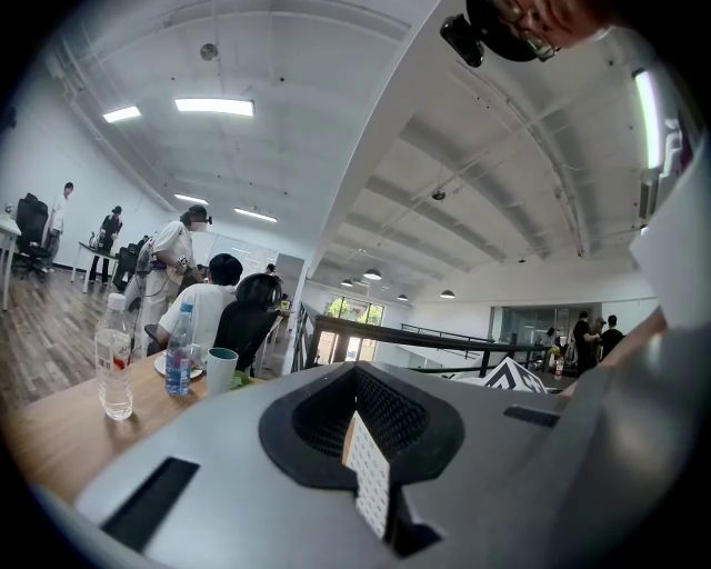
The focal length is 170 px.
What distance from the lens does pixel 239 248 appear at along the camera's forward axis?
15.001ft

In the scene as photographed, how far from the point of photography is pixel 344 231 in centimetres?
523.7

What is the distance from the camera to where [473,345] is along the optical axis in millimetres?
1153

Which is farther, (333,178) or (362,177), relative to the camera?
(333,178)

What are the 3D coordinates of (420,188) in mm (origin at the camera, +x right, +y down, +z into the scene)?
(1342, -1899, 2999)

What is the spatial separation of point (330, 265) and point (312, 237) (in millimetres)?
1827

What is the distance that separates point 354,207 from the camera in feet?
13.51

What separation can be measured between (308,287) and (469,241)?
5826 mm

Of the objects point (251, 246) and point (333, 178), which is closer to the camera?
point (333, 178)

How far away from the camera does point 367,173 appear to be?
122.1 cm

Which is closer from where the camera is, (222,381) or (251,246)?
(222,381)

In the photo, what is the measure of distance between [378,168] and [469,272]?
5.03 meters

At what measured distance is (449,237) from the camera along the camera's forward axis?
4.33m

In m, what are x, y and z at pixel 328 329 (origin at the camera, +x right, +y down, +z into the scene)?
(-0.127, 0.234, 0.816)

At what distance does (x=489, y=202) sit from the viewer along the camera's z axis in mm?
2453

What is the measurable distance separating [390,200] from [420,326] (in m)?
5.34

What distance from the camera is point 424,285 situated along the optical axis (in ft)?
23.30
